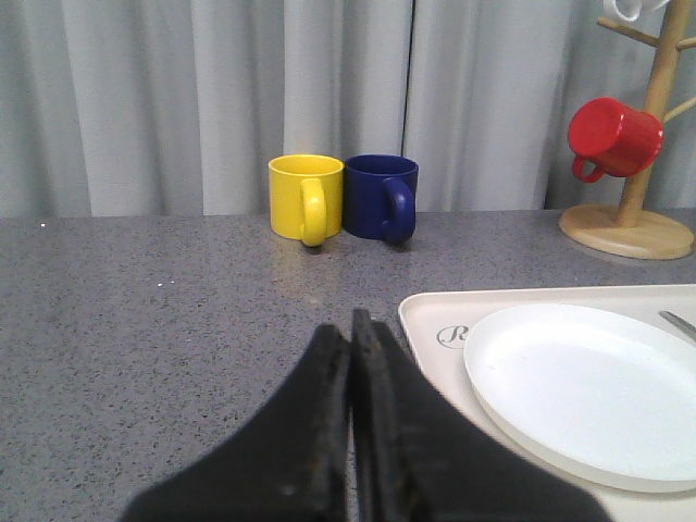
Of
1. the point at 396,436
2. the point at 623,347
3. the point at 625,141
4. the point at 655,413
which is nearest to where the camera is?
the point at 396,436

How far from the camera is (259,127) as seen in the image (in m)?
0.67

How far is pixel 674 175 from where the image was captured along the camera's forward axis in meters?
0.75

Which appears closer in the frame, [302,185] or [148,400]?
[148,400]

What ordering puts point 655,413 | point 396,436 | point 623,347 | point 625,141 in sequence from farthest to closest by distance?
1. point 625,141
2. point 623,347
3. point 655,413
4. point 396,436

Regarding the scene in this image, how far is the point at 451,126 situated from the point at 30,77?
51.2 centimetres

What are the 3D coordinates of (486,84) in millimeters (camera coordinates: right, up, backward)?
(172, 191, -670)

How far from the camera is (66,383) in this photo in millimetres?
385

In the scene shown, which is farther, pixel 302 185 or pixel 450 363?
pixel 302 185

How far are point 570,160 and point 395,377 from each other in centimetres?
71.1

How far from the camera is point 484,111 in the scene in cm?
68.1

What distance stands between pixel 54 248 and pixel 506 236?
0.52m

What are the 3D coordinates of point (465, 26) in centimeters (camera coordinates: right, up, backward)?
(13.9, 24.9, -63.6)

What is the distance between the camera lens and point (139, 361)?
409 mm

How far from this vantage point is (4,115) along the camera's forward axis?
0.63 metres

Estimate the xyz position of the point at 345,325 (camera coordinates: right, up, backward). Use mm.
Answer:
(-3, -77, -460)

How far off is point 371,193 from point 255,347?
0.801 feet

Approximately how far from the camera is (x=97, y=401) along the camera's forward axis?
14.49 inches

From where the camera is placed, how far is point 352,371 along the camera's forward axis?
0.11 meters

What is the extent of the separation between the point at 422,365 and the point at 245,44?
0.43m

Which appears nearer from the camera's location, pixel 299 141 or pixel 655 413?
pixel 655 413

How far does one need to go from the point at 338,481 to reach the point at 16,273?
0.57 metres

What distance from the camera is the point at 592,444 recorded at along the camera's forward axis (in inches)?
13.41
